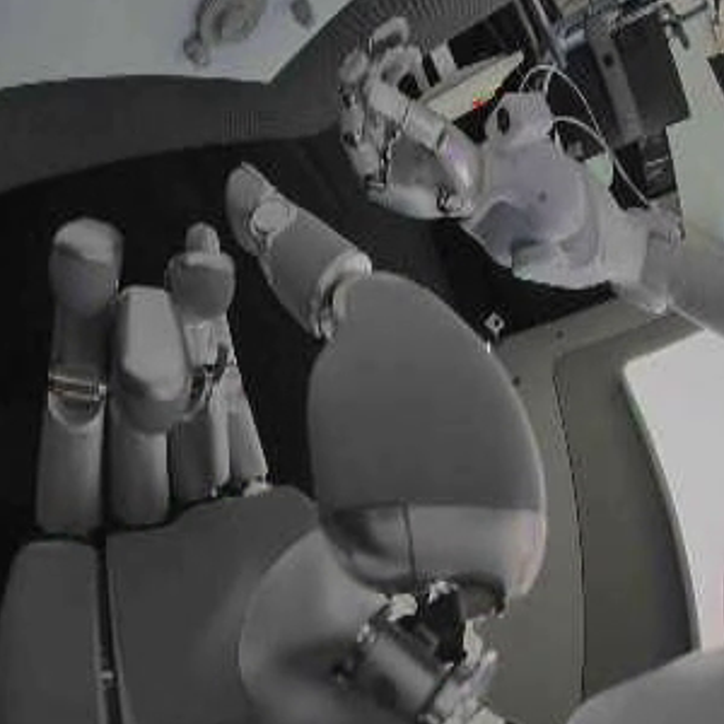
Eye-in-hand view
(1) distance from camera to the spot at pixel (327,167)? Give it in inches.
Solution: I'd say 49.8 inches.
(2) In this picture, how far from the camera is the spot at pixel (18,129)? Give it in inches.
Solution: About 4.5 inches from the camera.
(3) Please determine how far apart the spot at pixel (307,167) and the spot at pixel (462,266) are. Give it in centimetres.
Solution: They're about 209.9 centimetres apart.
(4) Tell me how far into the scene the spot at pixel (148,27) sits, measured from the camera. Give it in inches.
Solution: It's about 5.4 inches away.
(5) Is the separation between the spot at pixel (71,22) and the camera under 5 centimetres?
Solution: no
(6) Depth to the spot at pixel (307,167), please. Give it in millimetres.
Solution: Estimated at 1114 millimetres.
